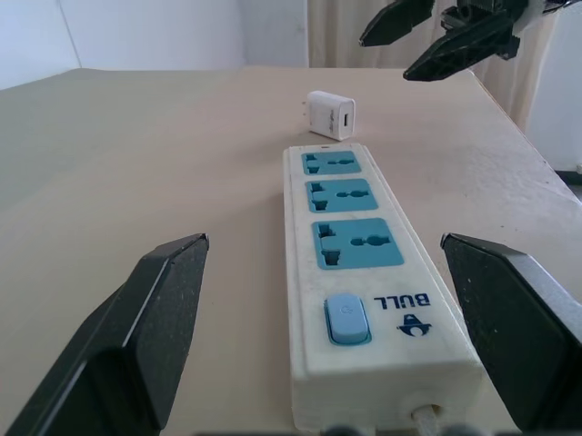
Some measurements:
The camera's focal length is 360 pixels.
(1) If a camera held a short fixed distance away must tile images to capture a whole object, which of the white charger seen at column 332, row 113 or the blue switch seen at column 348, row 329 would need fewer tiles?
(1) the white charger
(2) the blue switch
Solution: 2
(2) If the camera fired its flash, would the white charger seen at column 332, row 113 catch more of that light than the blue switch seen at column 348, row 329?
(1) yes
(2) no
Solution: 2
